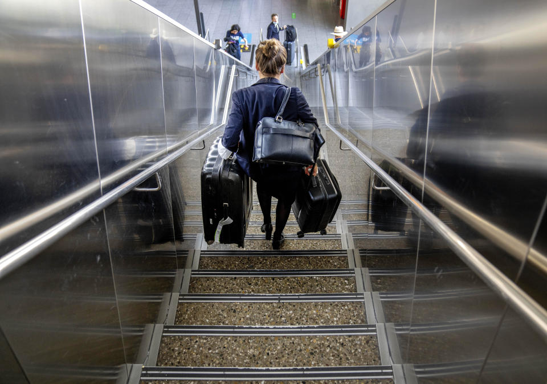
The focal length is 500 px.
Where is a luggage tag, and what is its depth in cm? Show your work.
Position in the image: (223, 223)
Opposite edges: (216, 242), (227, 204)
Apparent size = √((227 - 216)² + (242 - 204)²) = 40 px
True size ≈ 24.6 cm
Distance from the camera = focal length × true size / apparent size = 500 × 24.6 / 40 = 307.5 cm
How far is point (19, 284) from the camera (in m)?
1.535
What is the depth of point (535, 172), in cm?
141.5
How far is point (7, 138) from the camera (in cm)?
148.7
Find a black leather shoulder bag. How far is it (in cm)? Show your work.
Position in the image: (285, 140)
Opposite edges: (254, 137), (323, 142)
Apparent size = √((323 - 254)² + (142 - 137)²) = 69 px
True size ≈ 39.1 cm
Distance from the camera = focal length × true size / apparent size = 500 × 39.1 / 69 = 283.3 cm
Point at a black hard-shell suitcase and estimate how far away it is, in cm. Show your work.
Position in the image: (225, 199)
Opposite edges: (219, 136), (228, 243)
Apparent size = √((228 - 219)² + (243 - 136)²) = 107 px
True size ≈ 67.0 cm
Distance from the camera = focal length × true size / apparent size = 500 × 67.0 / 107 = 313.1 cm
